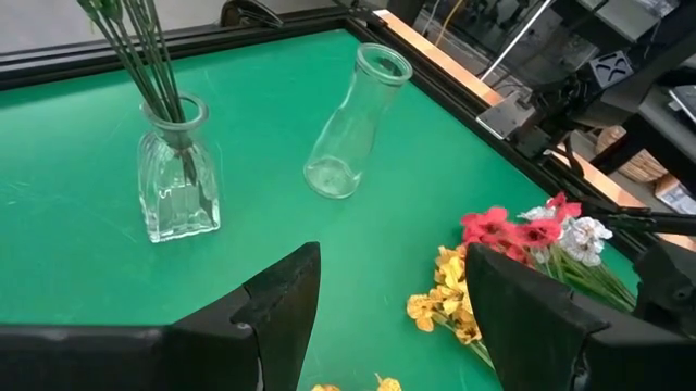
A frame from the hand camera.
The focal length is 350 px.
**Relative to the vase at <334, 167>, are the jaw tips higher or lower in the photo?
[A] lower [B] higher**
[A] lower

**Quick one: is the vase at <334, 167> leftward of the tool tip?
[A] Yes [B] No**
[A] Yes

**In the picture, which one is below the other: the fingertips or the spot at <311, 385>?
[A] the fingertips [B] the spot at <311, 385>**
[B] the spot at <311, 385>

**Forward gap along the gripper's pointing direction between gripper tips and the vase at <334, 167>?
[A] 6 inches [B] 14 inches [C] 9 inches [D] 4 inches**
[C] 9 inches

